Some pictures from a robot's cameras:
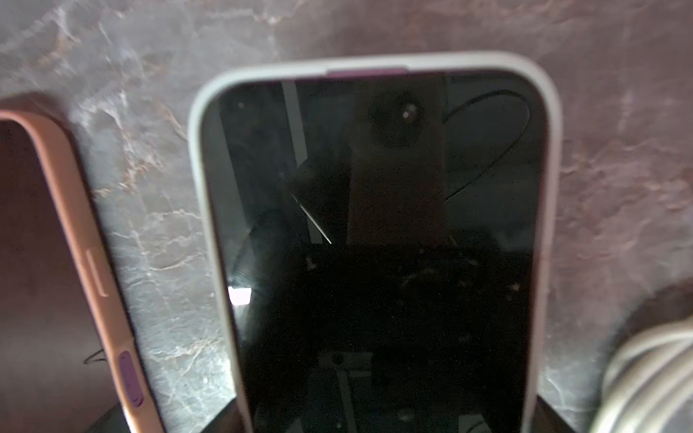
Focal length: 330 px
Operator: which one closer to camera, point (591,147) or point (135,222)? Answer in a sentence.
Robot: Looking at point (591,147) and point (135,222), the camera sits closer to point (591,147).
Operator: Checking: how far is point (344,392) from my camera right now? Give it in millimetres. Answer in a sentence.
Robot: From where the picture was taken, point (344,392) is about 92 mm away.
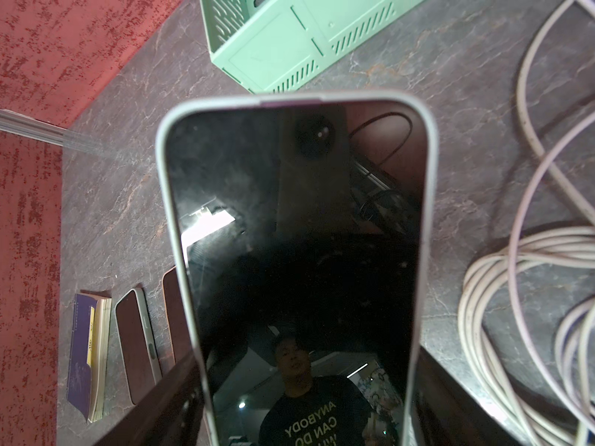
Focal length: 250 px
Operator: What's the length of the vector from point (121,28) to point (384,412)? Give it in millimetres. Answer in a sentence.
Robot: Between point (121,28) and point (384,412), the distance is 688 mm.
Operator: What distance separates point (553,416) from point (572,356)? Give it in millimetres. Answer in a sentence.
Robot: As the crow flies, point (553,416) to point (572,356) is 40 mm.
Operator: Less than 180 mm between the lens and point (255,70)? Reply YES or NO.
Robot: NO
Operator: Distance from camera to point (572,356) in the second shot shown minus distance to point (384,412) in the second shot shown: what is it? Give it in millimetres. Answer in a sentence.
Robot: Measured from the camera, point (572,356) in the second shot shown sits behind point (384,412) in the second shot shown by 54 mm.
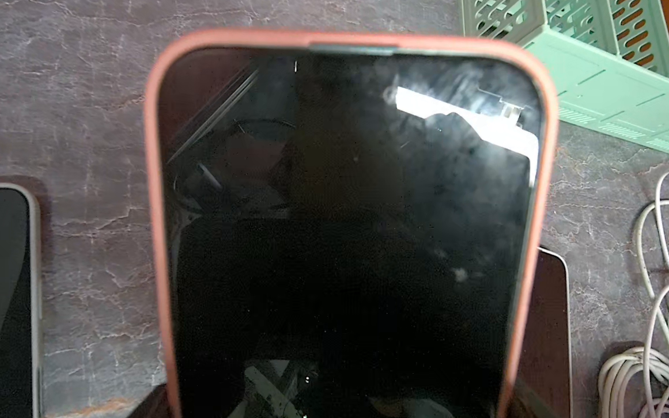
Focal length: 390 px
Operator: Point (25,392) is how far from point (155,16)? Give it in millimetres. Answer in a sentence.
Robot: Measured in 3D, the distance from point (155,16) to point (25,392) is 217 mm.
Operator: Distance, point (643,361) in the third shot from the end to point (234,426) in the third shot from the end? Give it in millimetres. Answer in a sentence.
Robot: Measured in 3D, the distance from point (643,361) in the third shot from the end to point (234,426) in the third shot from the end is 124 mm.
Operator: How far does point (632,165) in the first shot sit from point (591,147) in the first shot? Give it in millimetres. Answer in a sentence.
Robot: The Euclidean distance from point (591,147) in the first shot to point (632,165) in the first shot measures 14 mm.
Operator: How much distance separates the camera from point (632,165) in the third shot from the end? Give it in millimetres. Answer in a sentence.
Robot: The range from the camera to point (632,165) in the third shot from the end is 98 mm.
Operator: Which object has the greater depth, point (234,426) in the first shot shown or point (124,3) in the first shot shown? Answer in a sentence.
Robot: Between point (234,426) in the first shot shown and point (124,3) in the first shot shown, the more distant from the lens is point (124,3) in the first shot shown.
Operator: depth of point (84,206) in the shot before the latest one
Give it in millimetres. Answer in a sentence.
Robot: In camera coordinates, point (84,206) in the shot before the latest one has a depth of 565 mm.
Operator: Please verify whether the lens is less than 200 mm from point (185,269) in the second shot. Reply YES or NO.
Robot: YES
